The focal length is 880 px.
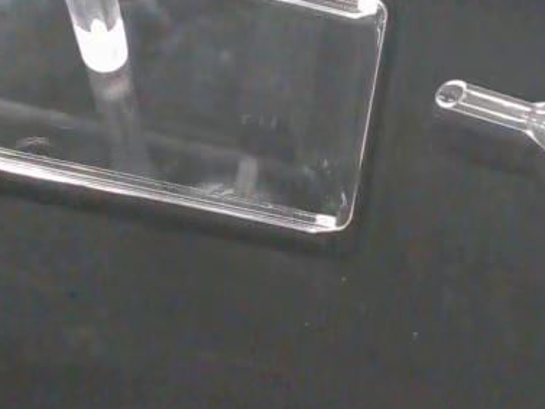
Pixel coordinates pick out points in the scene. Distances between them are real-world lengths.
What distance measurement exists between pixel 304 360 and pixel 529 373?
0.081 m

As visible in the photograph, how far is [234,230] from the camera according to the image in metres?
0.317

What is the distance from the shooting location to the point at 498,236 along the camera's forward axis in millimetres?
324

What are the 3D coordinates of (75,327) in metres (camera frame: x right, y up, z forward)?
(-0.065, -0.041, 0.304)

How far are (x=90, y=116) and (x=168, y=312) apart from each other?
0.077 metres

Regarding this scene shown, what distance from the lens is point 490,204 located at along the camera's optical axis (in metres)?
0.328

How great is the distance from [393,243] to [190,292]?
0.075 meters

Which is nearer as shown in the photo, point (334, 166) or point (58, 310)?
point (58, 310)

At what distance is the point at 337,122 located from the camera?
1.087 feet

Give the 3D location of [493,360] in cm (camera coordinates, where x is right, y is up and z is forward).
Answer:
(7.8, -5.6, 31.0)

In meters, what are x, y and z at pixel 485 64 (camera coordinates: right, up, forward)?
(0.084, 0.056, 0.345)

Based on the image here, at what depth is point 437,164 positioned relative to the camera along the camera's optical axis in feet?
1.084

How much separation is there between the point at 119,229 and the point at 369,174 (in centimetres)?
9.2

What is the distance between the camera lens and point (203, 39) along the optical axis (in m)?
0.337

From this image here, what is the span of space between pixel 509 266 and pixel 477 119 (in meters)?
0.059

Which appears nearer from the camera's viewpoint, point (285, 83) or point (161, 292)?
point (161, 292)

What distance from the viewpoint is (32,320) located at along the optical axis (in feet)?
0.995

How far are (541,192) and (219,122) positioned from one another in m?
0.125

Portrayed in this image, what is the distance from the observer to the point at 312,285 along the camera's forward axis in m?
0.314

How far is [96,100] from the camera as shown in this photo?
12.84 inches
